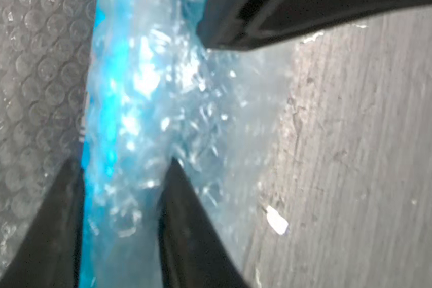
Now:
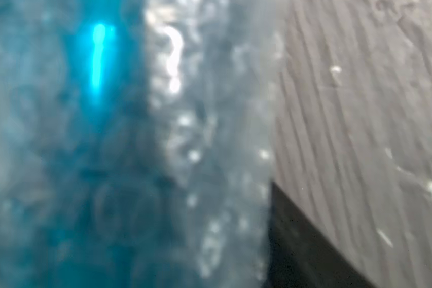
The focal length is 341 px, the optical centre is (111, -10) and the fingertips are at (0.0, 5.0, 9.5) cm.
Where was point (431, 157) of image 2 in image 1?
[276, 193]
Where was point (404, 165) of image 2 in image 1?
[261, 192]
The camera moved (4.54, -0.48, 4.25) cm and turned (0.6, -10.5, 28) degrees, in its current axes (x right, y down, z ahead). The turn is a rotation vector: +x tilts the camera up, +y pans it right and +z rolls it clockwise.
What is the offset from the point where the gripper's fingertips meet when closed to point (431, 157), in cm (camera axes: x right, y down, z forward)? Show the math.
Same point in image 1: (276, 193)
Lens distortion: small, but non-square pixels can throw off triangulation
Depth by eye: about 8.4 cm
Right of the camera: about 7.9 cm
Down from the camera: about 3.9 cm
Offset = (right, down, depth) - fingertips = (7.9, 3.9, 8.4) - (0.0, 5.0, 9.5) = (7.9, -1.1, -1.1) cm
If I closed now, would that point be between the fingertips? no
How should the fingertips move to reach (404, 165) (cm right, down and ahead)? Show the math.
Same point in image 1: (261, 192)
Lens distortion: small, but non-square pixels can throw off triangulation
Depth by eye: about 8.6 cm
Right of the camera: about 7.4 cm
Down from the camera: about 4.2 cm
Offset = (right, down, depth) - fingertips = (7.4, 4.2, 8.6) - (0.0, 5.0, 9.5) = (7.4, -0.8, -0.9) cm
If I closed now, would that point be between the fingertips? no
